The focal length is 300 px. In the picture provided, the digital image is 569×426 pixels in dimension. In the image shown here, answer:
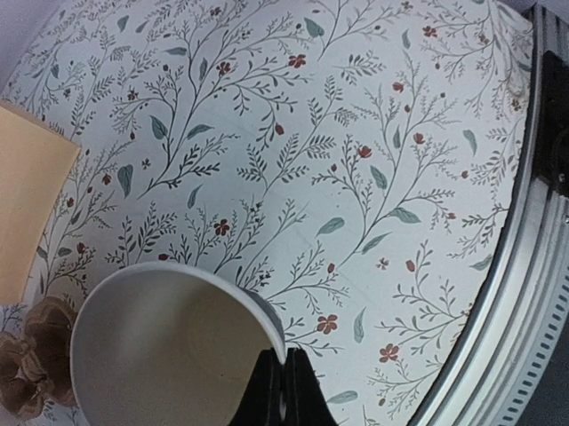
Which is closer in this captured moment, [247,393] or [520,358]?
[247,393]

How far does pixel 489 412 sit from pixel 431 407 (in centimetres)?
7.4

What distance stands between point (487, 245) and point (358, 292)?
0.440ft

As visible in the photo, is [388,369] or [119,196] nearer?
[388,369]

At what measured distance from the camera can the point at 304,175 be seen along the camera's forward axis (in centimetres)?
26.2

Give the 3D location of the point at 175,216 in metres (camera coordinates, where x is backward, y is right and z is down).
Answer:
(-0.265, -0.097, 0.008)

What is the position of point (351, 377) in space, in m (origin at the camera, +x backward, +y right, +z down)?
(-0.232, 0.061, 0.148)

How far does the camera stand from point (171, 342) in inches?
6.00

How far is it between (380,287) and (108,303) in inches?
8.25

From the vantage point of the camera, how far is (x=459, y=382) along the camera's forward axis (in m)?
0.22

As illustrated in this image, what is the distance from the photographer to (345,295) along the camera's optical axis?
0.24 meters

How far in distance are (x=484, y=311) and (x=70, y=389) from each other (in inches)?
15.80

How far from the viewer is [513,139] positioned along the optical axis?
0.25m

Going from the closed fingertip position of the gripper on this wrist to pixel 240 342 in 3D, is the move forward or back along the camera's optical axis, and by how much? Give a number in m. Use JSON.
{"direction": "forward", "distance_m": 0.093}

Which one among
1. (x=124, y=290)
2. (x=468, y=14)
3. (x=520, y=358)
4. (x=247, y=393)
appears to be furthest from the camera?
(x=468, y=14)

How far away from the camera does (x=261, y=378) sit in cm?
7.3

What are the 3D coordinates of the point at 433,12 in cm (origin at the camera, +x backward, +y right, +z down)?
(-28.2, 18.3, -23.7)

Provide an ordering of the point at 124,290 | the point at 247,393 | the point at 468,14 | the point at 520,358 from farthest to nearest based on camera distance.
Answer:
the point at 468,14, the point at 520,358, the point at 124,290, the point at 247,393

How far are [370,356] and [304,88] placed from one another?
25.3cm

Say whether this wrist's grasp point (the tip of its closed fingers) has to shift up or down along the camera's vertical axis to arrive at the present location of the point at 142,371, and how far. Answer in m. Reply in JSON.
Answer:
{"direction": "down", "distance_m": 0.026}

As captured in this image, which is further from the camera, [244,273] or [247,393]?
[244,273]

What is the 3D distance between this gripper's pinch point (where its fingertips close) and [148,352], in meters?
0.08

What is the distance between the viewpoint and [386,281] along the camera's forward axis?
0.24 meters

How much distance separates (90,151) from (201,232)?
165 millimetres

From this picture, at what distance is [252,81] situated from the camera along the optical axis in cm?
28.0

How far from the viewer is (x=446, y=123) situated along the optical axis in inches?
10.24

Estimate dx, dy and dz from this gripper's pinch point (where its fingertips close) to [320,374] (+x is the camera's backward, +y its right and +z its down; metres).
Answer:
(-0.141, 0.033, 0.093)
